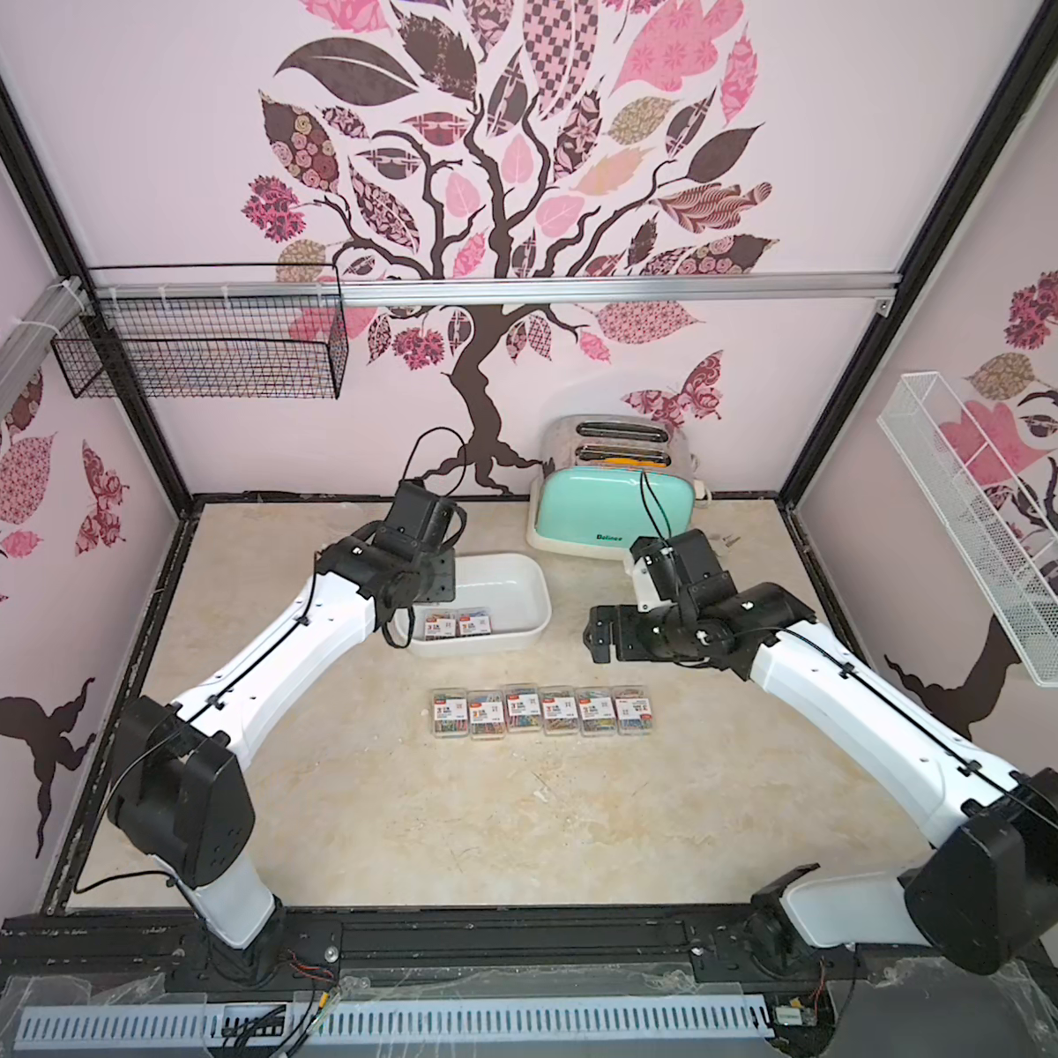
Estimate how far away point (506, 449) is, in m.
1.205
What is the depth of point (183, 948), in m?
0.750
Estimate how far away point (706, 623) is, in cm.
57.8
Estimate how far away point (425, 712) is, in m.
0.955
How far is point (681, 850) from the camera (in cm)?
83.3
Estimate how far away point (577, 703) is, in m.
0.935
